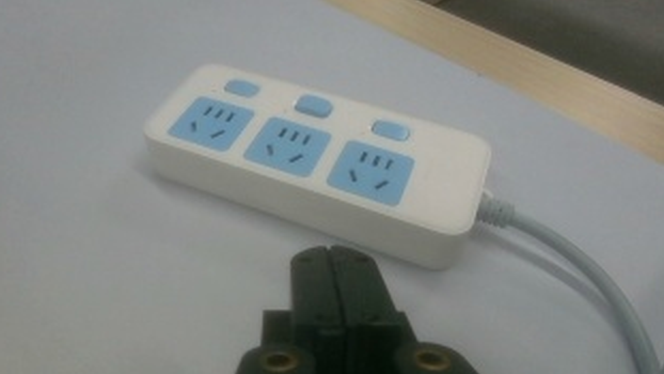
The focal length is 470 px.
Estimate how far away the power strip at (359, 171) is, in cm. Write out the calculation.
Physical size ≈ 16.4 cm
Edge pixels: (163, 105), (475, 210)
Size in pixels = √((475 - 163)² + (210 - 105)²) = 329 px
Depth = focal length × physical size / size in pixels = 470 × 16.4 / 329 = 23.4 cm
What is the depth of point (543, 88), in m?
0.35
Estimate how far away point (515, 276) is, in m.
0.22
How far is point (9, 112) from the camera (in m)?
0.28
